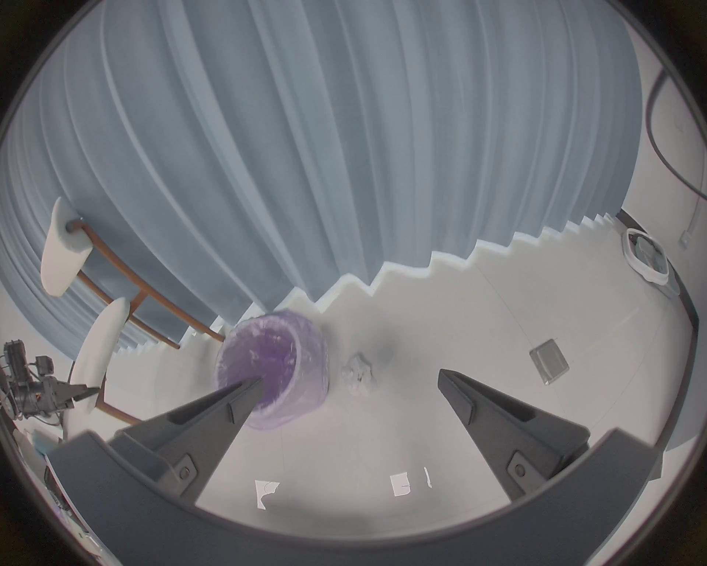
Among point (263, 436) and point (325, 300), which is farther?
point (325, 300)

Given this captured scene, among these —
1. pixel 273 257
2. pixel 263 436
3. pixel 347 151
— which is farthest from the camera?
pixel 273 257

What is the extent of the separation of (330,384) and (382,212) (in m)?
0.55

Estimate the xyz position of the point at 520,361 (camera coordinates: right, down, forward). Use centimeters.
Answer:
(48.7, 22.4, 40.9)

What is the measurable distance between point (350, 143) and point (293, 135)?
148 mm

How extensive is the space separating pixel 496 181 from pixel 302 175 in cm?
61.3

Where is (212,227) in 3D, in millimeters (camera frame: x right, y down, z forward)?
(-380, -152, 437)

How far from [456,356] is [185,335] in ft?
3.83

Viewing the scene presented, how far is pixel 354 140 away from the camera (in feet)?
1.20

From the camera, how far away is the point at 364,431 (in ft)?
1.37

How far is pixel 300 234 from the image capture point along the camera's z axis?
523 mm

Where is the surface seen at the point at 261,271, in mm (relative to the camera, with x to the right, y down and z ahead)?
(-309, -42, 609)

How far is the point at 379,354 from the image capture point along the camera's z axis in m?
0.55

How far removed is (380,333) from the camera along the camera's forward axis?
0.59 metres

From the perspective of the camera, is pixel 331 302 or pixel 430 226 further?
pixel 331 302

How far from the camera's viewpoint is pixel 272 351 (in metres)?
0.45

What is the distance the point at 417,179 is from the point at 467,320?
1.455ft

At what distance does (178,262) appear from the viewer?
472 mm

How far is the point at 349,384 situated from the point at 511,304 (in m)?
0.58

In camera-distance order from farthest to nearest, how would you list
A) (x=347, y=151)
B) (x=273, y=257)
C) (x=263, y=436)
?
(x=273, y=257) → (x=263, y=436) → (x=347, y=151)

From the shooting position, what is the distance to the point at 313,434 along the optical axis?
43.5cm

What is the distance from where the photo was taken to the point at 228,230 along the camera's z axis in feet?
1.57

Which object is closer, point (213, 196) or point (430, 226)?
point (213, 196)
